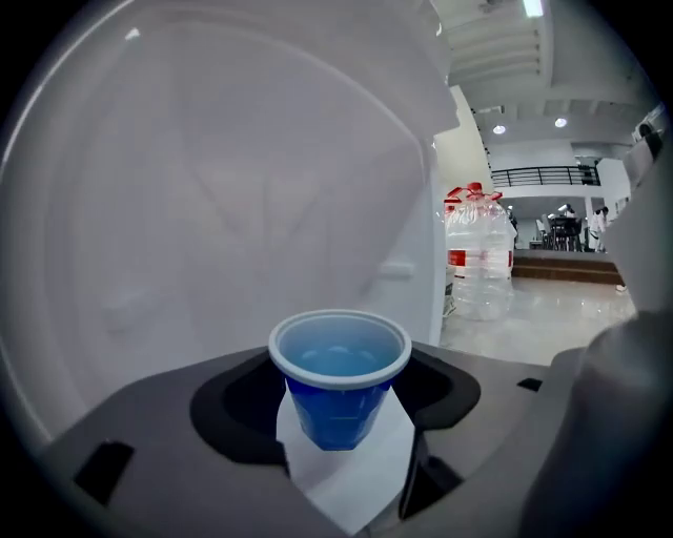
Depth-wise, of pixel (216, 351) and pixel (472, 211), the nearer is pixel (216, 351).
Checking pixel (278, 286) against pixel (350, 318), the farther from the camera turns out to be pixel (278, 286).
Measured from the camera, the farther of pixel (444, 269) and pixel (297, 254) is pixel (297, 254).
